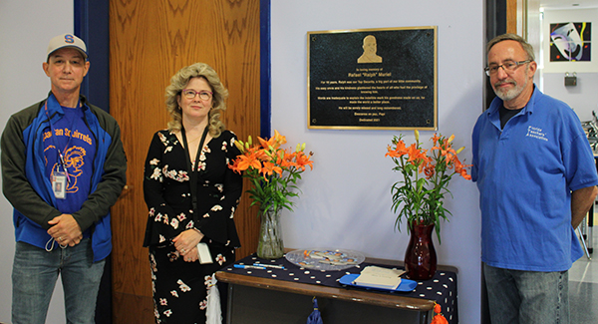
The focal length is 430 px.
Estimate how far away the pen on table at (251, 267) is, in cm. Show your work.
Edges: (233, 266), (265, 268)
Actual size ≈ 14.6 cm
Size in pixels = sqrt((265 - 233)^2 + (268 - 266)^2) = 32 px
Distance from the camera = focal length * actual size / size in pixels = 430 * 14.6 / 32 = 196.2 cm
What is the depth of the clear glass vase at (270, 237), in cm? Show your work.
Edges: (270, 210), (270, 259)
Actual size ≈ 23.9 cm
Size in pixels = 259 - 210 = 49 px
Distance from the camera = focal length * actual size / size in pixels = 430 * 23.9 / 49 = 209.7 cm
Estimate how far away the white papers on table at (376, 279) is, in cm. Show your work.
Edges: (353, 281), (405, 271)
Actual size ≈ 21.3 cm
Size in pixels = sqrt((405 - 353)^2 + (281 - 271)^2) = 53 px
Distance from the camera = focal length * actual size / size in pixels = 430 * 21.3 / 53 = 172.8 cm
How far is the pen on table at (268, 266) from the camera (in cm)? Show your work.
Edges: (252, 265), (284, 267)
Actual size ≈ 14.7 cm
Size in pixels = sqrt((284 - 252)^2 + (267 - 265)^2) = 32 px
Distance from the camera = focal length * actual size / size in pixels = 430 * 14.7 / 32 = 197.5 cm
